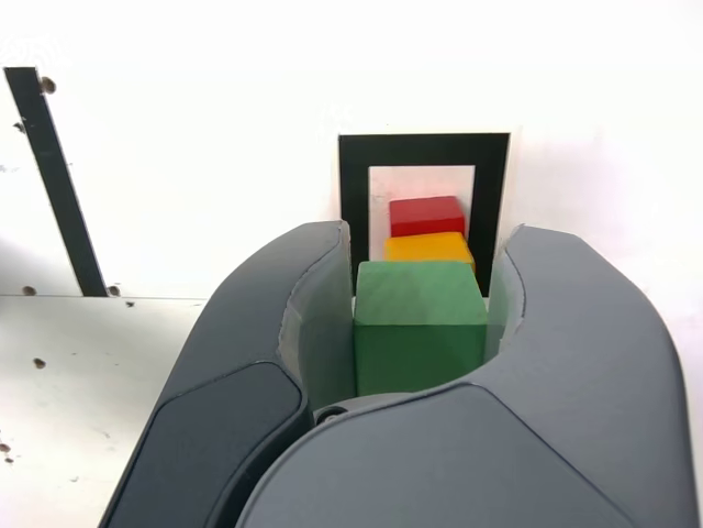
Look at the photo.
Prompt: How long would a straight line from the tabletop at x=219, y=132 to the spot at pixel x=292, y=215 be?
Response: 65 mm.

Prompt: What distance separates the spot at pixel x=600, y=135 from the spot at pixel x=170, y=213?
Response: 260 mm.

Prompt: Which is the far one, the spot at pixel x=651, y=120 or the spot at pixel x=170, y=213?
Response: The spot at pixel x=170, y=213.

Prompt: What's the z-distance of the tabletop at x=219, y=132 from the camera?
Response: 250 mm.

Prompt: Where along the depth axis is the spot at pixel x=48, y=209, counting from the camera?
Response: 279 mm.

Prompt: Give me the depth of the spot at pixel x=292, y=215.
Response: 269 mm.

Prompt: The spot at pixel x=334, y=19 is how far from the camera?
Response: 222 mm.

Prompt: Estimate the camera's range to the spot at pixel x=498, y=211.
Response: 260 mm.

